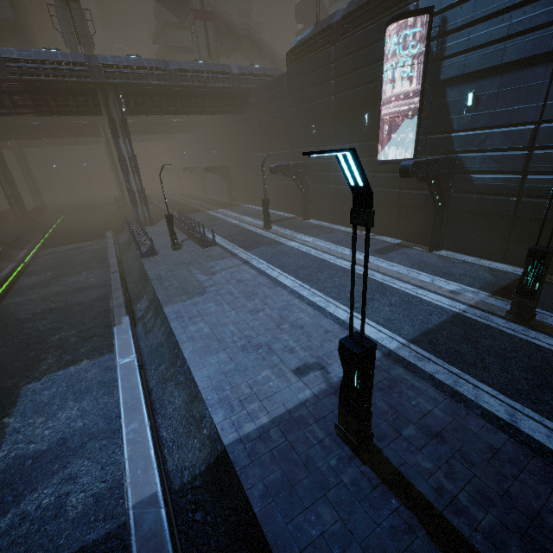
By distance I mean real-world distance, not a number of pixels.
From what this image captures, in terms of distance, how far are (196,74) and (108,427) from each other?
1137 inches

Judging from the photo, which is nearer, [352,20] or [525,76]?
[525,76]

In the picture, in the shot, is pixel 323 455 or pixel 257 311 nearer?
pixel 323 455

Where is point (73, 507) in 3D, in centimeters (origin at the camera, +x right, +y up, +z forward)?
(-448, -509, 609)

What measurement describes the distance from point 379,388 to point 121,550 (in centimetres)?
638

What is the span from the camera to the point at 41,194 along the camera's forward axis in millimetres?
51531

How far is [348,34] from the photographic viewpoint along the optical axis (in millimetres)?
17438

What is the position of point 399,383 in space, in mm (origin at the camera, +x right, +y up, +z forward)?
(3192, -2766, 7168)

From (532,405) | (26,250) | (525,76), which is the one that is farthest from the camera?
(26,250)

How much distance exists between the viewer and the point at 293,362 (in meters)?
8.19

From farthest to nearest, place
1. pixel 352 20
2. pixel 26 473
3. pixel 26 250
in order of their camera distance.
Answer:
pixel 26 250
pixel 352 20
pixel 26 473

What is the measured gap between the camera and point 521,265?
1281 cm

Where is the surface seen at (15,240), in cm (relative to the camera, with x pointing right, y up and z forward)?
(-2631, 362, 2792)

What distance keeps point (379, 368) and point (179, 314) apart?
779 centimetres

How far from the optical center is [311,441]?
5918 millimetres

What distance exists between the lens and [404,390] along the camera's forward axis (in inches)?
273

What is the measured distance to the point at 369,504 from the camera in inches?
189

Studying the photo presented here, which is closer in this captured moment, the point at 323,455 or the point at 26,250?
the point at 323,455

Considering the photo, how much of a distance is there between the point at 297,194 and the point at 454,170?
14604 mm

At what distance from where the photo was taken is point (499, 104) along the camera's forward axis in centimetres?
1193

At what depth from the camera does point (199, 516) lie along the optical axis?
18.4 ft

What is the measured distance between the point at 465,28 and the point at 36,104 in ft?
93.4

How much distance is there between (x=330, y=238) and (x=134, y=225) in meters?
18.7
